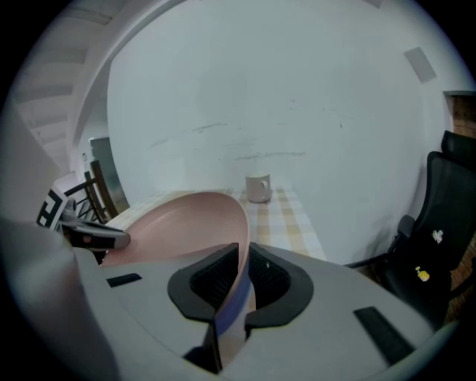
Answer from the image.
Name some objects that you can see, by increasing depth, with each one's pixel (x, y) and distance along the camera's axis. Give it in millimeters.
- checkered tablecloth: [282, 222]; 270 mm
- white mug: [258, 187]; 345 mm

